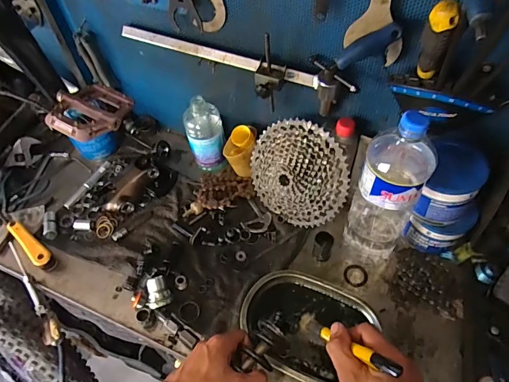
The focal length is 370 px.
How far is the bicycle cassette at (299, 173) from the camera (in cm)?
66.7
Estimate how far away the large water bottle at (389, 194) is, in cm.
56.5
